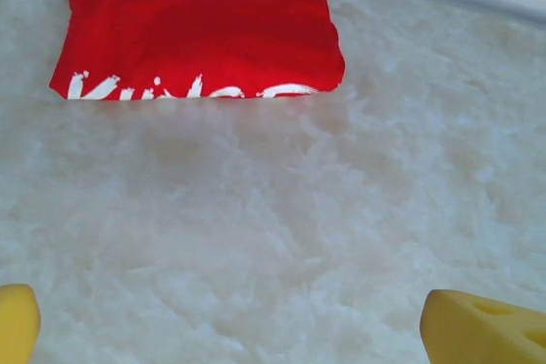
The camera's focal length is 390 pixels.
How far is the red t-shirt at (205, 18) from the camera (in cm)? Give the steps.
Actual size ≈ 23.0 cm
Opposite edges: (71, 18), (329, 18)
Size in pixels = 329 − 71 = 258 px
Distance = focal length × actual size ÷ size in pixels = 390 × 23.0 ÷ 258 = 34.8 cm
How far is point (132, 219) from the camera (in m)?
0.29
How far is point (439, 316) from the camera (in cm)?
8.7
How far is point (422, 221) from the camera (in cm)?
32.6
